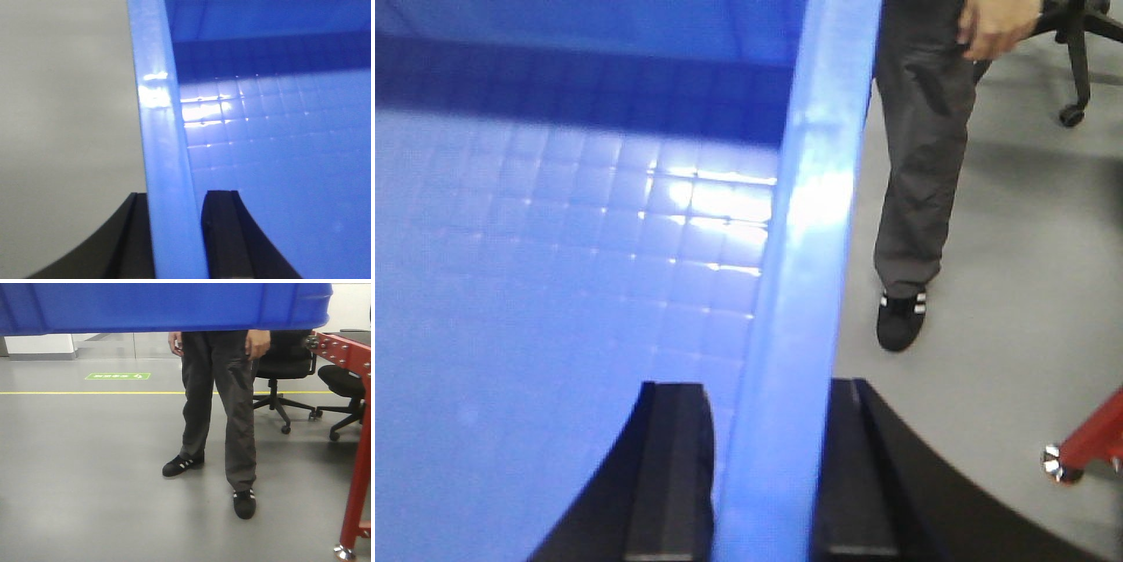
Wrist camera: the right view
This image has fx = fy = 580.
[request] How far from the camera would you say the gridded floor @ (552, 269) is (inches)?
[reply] The gridded floor @ (552, 269) sits about 11.0 in away.
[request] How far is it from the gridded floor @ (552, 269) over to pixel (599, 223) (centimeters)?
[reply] Roughly 3.3 cm in a straight line.
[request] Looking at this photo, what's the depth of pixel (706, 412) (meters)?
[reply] That's 0.103 m.
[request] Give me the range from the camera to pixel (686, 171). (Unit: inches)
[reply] Roughly 12.1 in from the viewpoint.
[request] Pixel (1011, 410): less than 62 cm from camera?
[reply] nope
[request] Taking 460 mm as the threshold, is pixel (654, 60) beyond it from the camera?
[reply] nope
